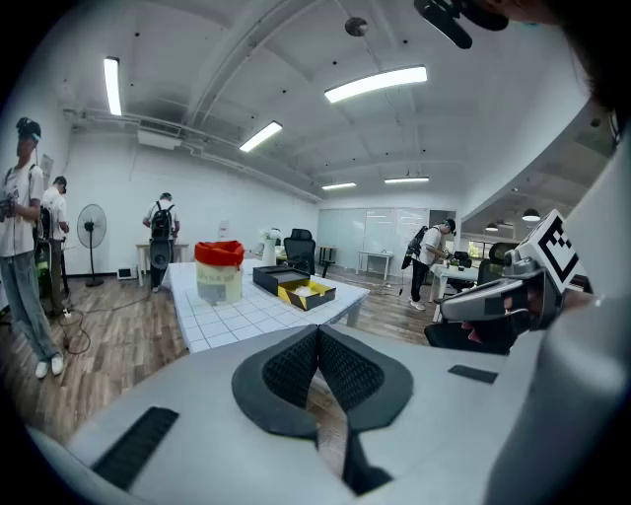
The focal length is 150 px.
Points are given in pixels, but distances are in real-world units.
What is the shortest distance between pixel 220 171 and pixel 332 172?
3574 mm

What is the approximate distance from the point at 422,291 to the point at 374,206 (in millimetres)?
3325

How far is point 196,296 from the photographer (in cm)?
48.9

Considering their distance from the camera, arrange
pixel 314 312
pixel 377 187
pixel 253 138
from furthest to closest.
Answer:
pixel 377 187
pixel 253 138
pixel 314 312

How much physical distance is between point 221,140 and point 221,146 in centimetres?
60.2

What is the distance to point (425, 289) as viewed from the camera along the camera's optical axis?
3190 mm

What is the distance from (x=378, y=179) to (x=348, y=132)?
2.601 metres

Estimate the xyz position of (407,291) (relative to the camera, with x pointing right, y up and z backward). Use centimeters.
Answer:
(212.8, -90.3, -308.8)

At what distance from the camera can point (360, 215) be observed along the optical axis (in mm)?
5324

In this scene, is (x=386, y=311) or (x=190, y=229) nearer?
(x=386, y=311)

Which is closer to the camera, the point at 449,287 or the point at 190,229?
the point at 449,287

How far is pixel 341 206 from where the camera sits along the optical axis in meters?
5.777

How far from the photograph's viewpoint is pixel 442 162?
9.926ft

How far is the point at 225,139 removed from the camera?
8.118ft

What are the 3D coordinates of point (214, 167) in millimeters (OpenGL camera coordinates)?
(-2633, 2220, -3099)

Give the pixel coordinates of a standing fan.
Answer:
(91,237)

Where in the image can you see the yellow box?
(308, 293)

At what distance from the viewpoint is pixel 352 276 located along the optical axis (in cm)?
429.9

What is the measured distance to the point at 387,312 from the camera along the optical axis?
2073 millimetres
